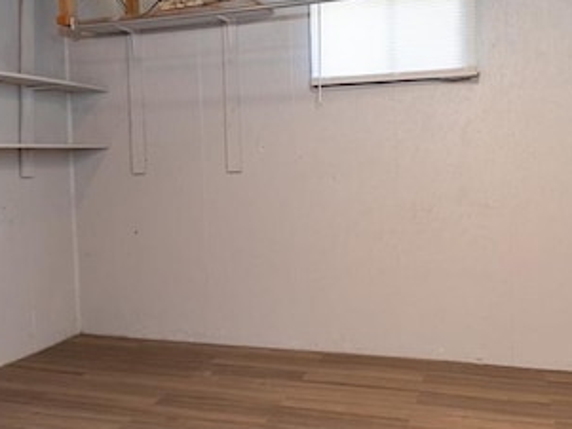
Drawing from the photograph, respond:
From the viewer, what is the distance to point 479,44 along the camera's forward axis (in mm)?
3007

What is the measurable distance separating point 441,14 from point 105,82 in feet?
7.66

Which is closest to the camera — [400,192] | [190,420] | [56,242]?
[190,420]

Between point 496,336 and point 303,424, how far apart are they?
1292 mm

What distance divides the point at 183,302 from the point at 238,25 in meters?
1.89

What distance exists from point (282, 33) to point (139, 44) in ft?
3.42

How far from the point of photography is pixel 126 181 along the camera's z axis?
387 cm

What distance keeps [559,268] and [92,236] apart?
309 centimetres

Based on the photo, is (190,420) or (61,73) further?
(61,73)

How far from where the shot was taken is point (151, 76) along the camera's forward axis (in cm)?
375

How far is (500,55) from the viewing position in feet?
9.78

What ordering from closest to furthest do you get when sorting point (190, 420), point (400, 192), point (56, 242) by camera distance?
point (190, 420) → point (400, 192) → point (56, 242)

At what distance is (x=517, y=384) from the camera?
9.51 feet

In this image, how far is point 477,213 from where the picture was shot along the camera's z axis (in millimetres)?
3108

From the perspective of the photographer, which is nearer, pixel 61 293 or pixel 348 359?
pixel 348 359

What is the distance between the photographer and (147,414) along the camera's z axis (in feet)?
9.11

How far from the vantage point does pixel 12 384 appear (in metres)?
3.24

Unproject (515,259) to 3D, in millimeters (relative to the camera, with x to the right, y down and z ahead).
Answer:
(1311, 247, 3055)

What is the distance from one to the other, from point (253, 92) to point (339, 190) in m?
0.85

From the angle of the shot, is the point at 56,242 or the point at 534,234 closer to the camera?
the point at 534,234

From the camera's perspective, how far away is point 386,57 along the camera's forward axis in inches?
125

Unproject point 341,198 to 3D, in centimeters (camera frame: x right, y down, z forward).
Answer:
(35, -11, 337)

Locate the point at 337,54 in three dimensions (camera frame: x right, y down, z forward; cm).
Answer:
(32, -99, 327)
